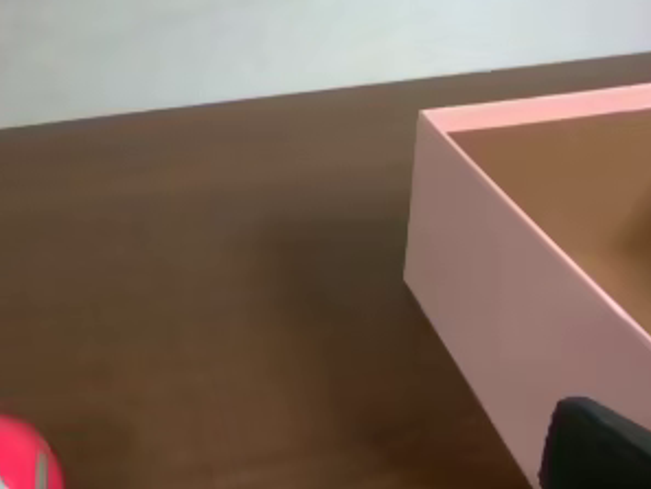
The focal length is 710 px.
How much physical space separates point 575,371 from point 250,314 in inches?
6.81

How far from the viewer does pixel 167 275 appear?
40.7 centimetres

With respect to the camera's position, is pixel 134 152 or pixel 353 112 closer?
pixel 134 152

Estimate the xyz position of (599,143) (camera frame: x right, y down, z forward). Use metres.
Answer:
(0.135, -0.052, 0.378)

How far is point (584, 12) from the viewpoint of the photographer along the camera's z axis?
68.3 cm

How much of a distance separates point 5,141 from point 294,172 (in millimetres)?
248

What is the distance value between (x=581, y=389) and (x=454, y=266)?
9.7 cm

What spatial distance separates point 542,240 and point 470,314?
0.253 ft

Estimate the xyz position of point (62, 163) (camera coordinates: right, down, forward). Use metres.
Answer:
(-0.202, -0.062, 0.522)

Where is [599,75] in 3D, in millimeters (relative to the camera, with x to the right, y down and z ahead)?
(241, -152, 669)

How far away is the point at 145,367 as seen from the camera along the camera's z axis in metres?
0.346

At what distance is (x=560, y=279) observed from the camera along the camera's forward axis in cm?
26.1

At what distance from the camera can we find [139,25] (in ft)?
1.857

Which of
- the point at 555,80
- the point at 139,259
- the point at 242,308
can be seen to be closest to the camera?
the point at 242,308

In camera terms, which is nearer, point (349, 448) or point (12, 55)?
point (349, 448)

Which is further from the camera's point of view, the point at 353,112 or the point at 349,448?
the point at 353,112

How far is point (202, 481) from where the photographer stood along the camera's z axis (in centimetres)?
29.4

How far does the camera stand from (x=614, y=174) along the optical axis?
39.2 cm

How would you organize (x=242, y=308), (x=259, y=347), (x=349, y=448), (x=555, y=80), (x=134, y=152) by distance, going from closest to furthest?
(x=349, y=448) < (x=259, y=347) < (x=242, y=308) < (x=134, y=152) < (x=555, y=80)

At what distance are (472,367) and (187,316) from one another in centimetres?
14.5

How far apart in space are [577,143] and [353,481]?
20.1cm

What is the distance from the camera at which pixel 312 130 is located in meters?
0.568

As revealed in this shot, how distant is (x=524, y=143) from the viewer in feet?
1.209
